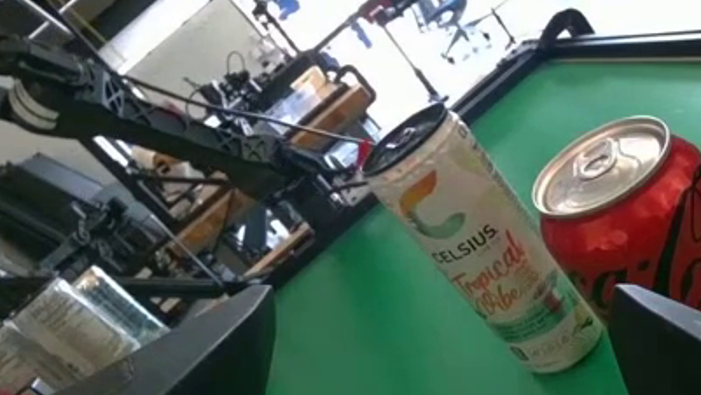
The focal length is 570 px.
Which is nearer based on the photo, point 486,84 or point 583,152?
point 583,152

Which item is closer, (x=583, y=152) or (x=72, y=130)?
(x=583, y=152)

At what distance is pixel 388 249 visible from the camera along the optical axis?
62.9 centimetres

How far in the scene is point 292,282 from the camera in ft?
2.493

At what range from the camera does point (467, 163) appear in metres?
0.271

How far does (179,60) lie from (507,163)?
11.153 feet

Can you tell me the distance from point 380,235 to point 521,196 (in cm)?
21.1

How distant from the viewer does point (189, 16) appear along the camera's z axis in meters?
3.683

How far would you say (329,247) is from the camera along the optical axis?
2.520ft

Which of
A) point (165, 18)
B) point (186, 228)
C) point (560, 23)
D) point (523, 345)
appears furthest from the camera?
point (165, 18)

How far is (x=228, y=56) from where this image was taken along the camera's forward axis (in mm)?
3645

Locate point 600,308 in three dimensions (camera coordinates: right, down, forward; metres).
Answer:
(0.095, 0.042, 0.206)

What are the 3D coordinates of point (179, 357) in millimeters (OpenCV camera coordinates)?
(-22, 21, 76)

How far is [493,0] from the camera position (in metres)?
3.688

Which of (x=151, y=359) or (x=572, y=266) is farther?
(x=572, y=266)

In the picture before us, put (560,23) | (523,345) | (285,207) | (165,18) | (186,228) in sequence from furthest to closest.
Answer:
(165,18) > (186,228) > (285,207) > (560,23) > (523,345)

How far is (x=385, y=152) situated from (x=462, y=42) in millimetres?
3632

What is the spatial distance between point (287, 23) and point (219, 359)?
385.8cm

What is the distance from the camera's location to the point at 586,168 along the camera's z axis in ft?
0.685

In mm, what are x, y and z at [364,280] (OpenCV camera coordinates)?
(16, 90, 610)

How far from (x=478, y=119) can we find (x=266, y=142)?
0.281 meters

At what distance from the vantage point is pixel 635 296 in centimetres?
9.4

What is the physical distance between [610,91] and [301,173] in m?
0.390
